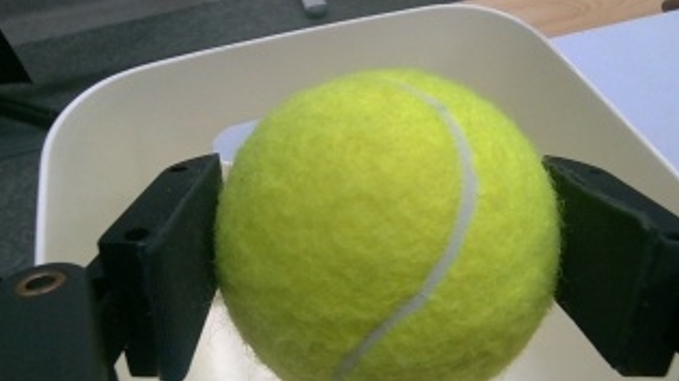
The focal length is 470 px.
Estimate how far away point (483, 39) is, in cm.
19.1
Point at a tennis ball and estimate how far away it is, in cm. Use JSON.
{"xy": [389, 212], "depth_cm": 7.6}
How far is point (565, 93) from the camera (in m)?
0.171
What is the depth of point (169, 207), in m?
0.084
